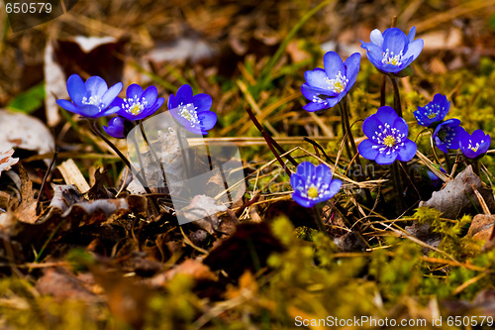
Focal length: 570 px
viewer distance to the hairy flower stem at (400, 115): 0.261 m.
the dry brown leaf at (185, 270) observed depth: 0.220 m.
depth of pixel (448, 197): 0.253 m.
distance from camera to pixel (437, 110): 0.263 m.
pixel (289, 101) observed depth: 0.389 m.
